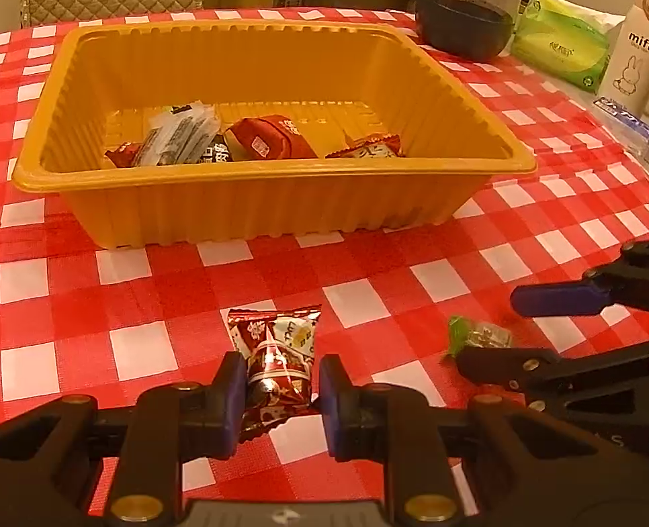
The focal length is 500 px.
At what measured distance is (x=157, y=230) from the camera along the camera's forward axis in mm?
248

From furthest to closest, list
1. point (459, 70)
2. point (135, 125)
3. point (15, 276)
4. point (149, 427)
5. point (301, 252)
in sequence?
point (459, 70) → point (135, 125) → point (301, 252) → point (15, 276) → point (149, 427)

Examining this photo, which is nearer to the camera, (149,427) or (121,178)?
(149,427)

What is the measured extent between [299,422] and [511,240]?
196 millimetres

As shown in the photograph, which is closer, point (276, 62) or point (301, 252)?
point (301, 252)

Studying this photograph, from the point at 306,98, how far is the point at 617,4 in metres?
1.183

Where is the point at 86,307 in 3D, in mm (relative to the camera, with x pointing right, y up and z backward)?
(-116, -23, -225)

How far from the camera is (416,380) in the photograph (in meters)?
0.233

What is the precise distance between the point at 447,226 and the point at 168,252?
0.570 ft

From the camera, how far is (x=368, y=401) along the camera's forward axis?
0.343ft

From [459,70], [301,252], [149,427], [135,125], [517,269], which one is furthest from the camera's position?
[459,70]

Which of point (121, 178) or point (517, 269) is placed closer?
point (121, 178)

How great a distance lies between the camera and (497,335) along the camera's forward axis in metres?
0.246

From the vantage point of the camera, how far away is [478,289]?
0.283 metres

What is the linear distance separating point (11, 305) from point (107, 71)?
8.16 inches

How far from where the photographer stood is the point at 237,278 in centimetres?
25.6

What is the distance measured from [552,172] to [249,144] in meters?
0.256

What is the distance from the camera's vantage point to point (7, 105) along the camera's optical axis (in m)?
0.338

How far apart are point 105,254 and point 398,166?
158 mm

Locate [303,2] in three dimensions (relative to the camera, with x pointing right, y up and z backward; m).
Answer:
(-0.051, 0.749, -1.302)

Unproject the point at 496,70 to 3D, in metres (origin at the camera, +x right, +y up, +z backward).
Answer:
(0.212, 0.230, -0.551)

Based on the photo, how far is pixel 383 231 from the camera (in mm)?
303

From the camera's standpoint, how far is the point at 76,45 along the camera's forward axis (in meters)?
0.298
